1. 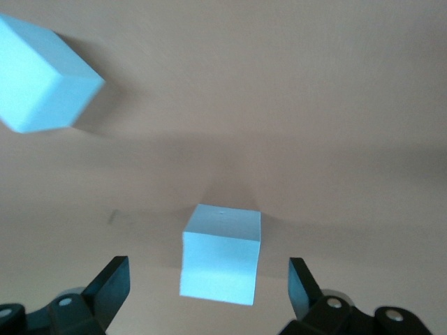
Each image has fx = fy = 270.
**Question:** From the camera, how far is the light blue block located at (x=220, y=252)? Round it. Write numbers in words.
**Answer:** twenty centimetres

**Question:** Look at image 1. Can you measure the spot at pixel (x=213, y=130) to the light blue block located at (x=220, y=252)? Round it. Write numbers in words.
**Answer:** eleven centimetres

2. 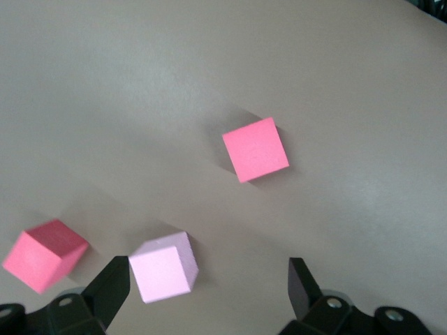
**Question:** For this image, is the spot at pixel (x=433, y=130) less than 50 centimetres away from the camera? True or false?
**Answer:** true

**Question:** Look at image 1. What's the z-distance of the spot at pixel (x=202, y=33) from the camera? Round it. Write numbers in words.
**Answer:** twenty-two centimetres

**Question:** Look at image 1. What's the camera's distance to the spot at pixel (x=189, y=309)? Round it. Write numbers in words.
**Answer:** thirty centimetres

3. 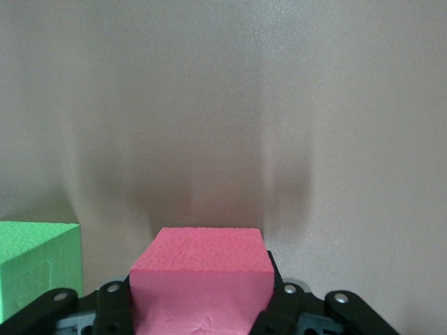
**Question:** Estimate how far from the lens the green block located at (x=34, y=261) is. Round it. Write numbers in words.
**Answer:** fourteen centimetres

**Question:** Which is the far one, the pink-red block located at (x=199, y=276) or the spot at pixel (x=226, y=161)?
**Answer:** the spot at pixel (x=226, y=161)

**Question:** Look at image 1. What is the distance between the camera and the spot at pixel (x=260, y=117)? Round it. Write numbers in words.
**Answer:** twenty-three centimetres

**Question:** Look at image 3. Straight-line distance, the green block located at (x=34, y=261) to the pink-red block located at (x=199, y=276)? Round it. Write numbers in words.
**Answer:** nine centimetres

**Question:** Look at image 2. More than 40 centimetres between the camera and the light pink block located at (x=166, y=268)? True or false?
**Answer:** false

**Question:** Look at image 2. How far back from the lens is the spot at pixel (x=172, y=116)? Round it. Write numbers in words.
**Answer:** thirty-seven centimetres

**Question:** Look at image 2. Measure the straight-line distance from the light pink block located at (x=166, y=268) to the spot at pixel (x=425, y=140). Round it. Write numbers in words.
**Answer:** thirty-seven centimetres

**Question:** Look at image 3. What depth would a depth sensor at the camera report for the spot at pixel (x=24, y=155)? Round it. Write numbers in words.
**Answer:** seventeen centimetres

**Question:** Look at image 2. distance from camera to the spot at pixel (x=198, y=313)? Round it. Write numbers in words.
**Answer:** forty centimetres

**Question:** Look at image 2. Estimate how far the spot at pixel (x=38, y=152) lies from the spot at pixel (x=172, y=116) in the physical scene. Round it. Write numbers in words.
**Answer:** twenty-one centimetres

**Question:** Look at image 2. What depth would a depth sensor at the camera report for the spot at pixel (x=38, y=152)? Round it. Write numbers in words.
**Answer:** thirty-nine centimetres

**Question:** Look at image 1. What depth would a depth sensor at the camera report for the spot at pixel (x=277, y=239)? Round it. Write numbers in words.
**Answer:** twenty-six centimetres

